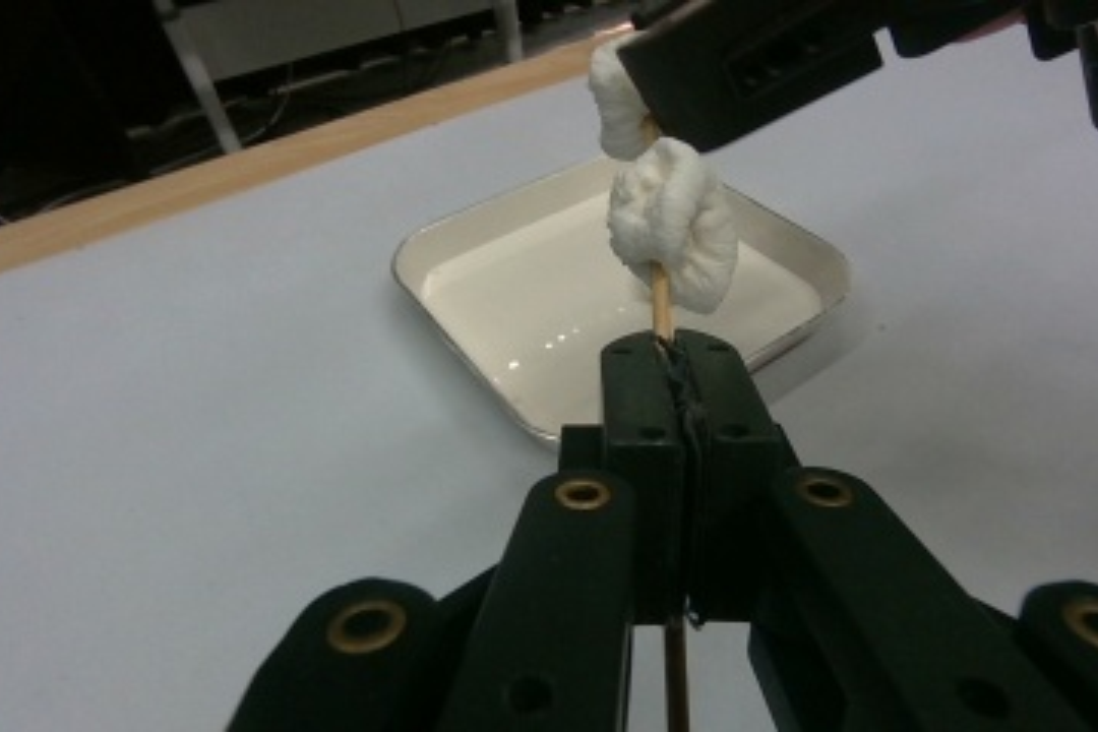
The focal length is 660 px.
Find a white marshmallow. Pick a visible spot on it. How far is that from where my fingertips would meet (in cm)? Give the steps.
Where the fingertips would meet: at (657, 410), depth: about 11.4 cm
White marshmallow: at (669, 208), depth: about 9.2 cm
Forward = object depth - fingertip depth = 9.2 - 11.4 = -2.2 cm
Right of the fingertips: about 0.0 cm
Down from the fingertips: about -2.9 cm
Straight-line distance = sqrt(forward^2 + right^2 + down^2) = sqrt((-2.2)^2 + 0.0^2 + (-2.9)^2) = 3.6 cm
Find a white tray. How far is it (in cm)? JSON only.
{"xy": [513, 276], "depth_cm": 29.7}
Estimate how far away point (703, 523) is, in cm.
7.8
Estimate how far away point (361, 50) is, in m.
1.984
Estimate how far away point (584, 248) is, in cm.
30.8
